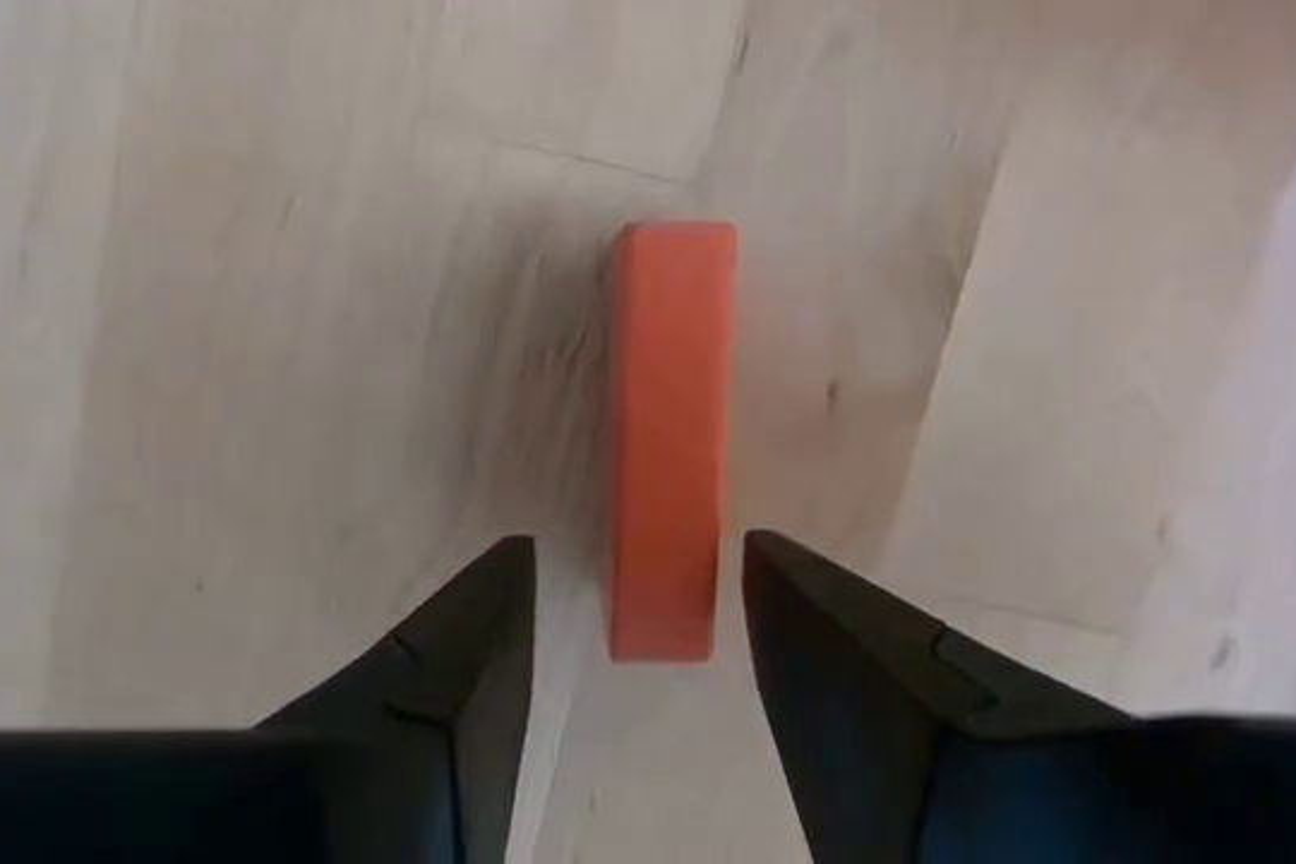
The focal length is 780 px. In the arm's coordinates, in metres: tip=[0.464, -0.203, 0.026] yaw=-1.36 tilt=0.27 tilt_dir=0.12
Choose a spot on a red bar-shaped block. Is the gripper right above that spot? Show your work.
Red bar-shaped block: at (673, 411)
Spot straight below the gripper: (632, 567)
Offset right in the image ≈ 0.006 m
Offset up in the image ≈ 0.021 m
Image right, in the arm's axes = (cos(yaw), sin(yaw)) = (cos(-1.36), sin(-1.36)) = (0.209, -0.978)
Image up, in the arm's axes = (-sin(yaw), cos(yaw)) = (0.978, 0.209)
Move = offset right * image right + offset up * image up = 0.006 * (0.209, -0.978) + 0.021 * (0.978, 0.209) = (0.022, -0.001) m
New position = tip + move = (0.464, -0.203) + (0.022, -0.001) = (0.486, -0.204) m
Length of the move = sqrt(0.022^2 + (-0.001)^2) = 0.022 m
Lined up (within 0.02 m)? 0.022 >= 0.02, so no
